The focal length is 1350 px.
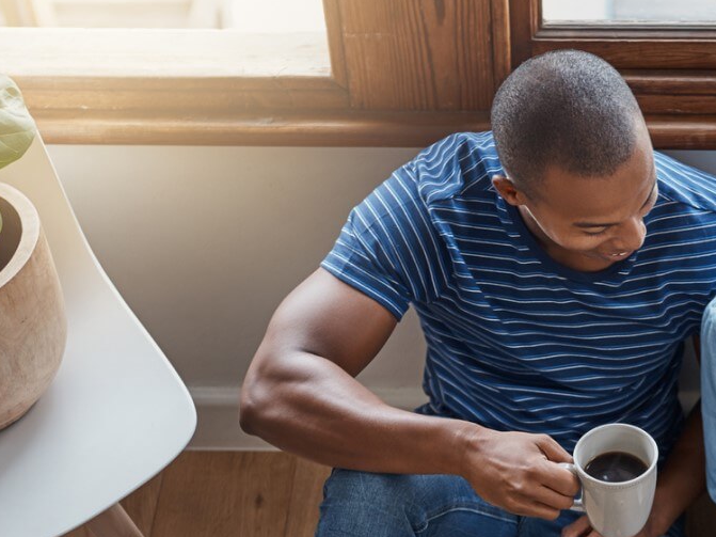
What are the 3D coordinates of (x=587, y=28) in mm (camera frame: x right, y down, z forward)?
(268, -282, 1565)

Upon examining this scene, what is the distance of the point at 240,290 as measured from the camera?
6.15ft

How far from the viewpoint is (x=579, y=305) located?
1.42 metres

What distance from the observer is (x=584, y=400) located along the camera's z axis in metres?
1.51

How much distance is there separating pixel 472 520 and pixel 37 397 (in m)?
0.48

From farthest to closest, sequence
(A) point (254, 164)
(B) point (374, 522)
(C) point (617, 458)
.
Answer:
(A) point (254, 164) > (B) point (374, 522) > (C) point (617, 458)

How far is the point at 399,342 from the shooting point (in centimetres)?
190

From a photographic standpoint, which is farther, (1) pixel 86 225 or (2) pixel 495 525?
(1) pixel 86 225

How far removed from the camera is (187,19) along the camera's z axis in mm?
2557

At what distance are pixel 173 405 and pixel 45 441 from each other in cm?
12

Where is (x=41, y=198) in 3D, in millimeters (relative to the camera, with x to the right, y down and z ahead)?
(-328, -74, 1486)

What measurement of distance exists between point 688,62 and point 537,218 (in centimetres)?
39

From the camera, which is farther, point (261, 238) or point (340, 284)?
point (261, 238)

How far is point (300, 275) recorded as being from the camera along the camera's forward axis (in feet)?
6.03

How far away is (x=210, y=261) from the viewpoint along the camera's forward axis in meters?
1.84

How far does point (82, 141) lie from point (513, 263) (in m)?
0.57

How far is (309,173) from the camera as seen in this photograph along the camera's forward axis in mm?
1713

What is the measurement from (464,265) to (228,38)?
502 millimetres

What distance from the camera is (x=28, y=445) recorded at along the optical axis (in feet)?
4.45

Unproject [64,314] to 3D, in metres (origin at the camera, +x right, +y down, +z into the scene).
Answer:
(-0.28, 0.04, 1.36)

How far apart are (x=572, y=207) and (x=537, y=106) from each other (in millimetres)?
98

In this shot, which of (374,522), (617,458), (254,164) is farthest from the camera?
(254,164)
